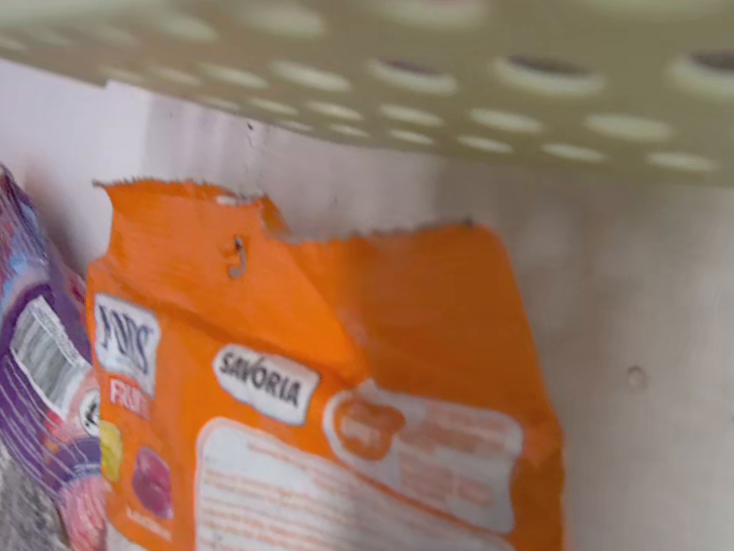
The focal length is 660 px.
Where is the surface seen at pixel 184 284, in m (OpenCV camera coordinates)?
(-0.028, 0.002, 0.109)

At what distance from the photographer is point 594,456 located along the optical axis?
0.092m

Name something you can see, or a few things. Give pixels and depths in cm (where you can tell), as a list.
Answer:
- basket (557,46)
- orange candy bag (354,524): 8.0 cm
- purple bag (19,484): 18.6 cm

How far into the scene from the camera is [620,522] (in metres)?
0.088

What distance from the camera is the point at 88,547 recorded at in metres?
0.167

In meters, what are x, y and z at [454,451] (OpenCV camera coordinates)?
(0.011, 0.020, 0.075)

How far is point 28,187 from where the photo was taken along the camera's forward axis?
0.247 meters

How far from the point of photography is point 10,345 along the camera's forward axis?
0.195 meters

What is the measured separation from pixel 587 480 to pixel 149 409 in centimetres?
7.3

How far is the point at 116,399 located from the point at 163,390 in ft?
0.071

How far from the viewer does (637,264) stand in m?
0.089

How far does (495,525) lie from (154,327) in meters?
0.066

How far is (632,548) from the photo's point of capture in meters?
0.087

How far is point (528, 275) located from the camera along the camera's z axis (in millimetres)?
101
